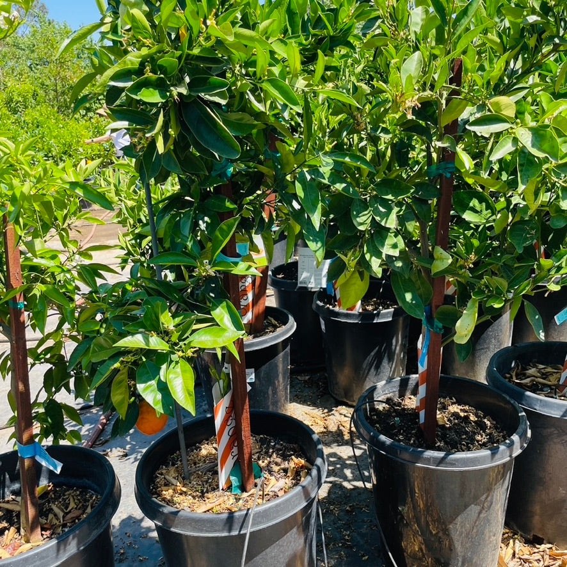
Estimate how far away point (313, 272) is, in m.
2.76
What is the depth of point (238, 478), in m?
1.46
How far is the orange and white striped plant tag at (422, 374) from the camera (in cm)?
164.9
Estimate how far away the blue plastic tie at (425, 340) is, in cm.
152.6
